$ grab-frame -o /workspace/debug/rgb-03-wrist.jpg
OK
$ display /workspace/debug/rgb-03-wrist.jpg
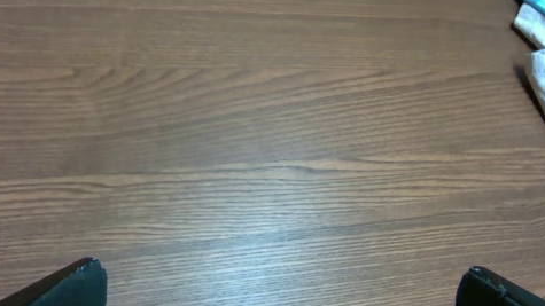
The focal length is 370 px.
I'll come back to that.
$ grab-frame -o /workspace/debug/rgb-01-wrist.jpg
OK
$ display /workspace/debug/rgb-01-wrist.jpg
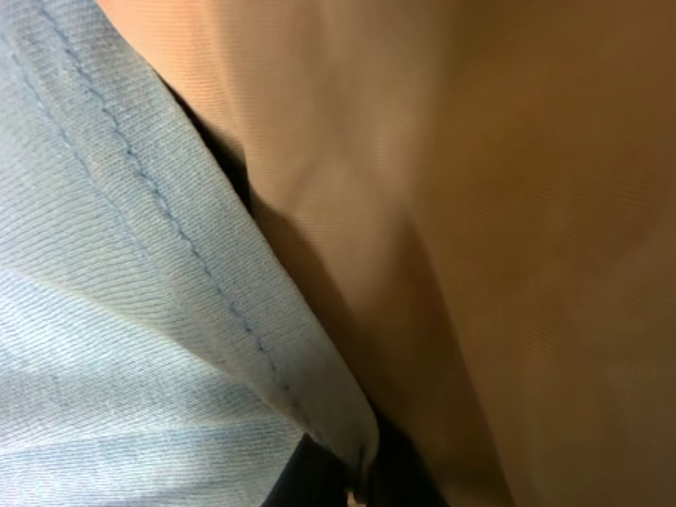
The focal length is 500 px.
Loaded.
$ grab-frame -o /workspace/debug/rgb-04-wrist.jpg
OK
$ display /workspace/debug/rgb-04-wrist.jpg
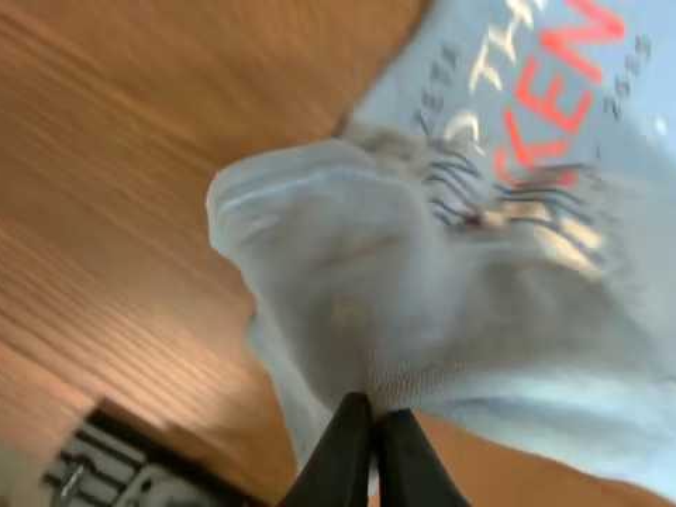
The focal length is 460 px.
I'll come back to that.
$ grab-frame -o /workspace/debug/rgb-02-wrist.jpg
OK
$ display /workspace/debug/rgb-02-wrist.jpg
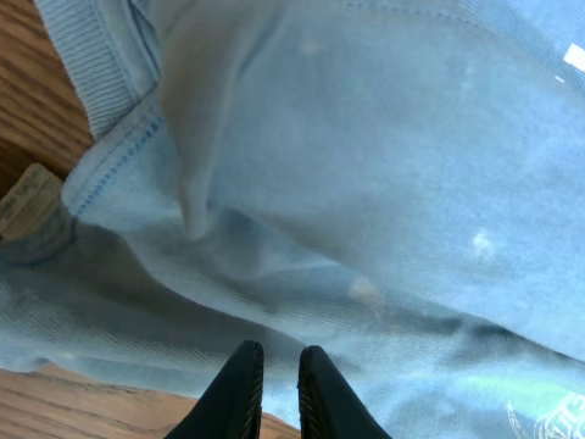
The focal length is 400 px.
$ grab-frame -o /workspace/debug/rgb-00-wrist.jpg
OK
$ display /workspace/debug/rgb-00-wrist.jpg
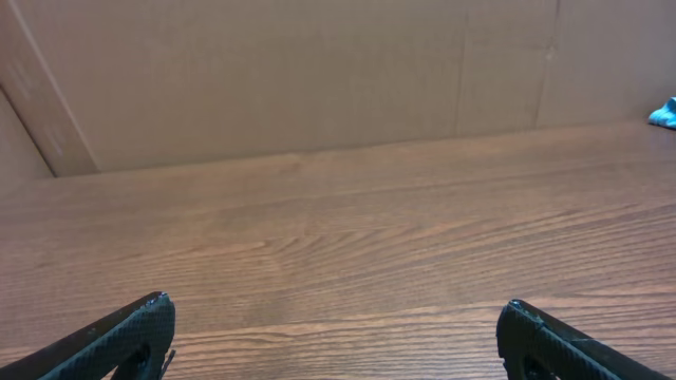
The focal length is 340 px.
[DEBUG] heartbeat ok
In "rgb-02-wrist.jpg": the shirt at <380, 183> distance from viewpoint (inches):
4.7
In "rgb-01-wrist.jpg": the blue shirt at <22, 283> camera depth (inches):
3.9
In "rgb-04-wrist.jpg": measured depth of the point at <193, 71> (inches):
12.2
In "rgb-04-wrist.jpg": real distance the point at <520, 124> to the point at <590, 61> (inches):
2.5
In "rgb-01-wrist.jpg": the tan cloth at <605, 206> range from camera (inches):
3.0
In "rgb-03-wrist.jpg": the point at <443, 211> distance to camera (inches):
15.7
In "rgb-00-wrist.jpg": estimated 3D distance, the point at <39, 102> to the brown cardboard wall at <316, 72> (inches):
18.5
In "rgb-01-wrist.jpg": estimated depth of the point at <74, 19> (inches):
3.1
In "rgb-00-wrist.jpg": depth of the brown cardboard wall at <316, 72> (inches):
21.9
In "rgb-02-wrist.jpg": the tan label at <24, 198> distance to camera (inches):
4.6
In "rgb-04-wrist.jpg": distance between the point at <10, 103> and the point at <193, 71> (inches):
4.5
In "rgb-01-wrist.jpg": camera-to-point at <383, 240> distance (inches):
3.4
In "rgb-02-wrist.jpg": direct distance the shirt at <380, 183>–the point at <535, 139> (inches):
1.9
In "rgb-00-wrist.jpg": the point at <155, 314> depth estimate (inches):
3.4
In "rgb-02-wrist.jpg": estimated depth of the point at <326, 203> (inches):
4.7
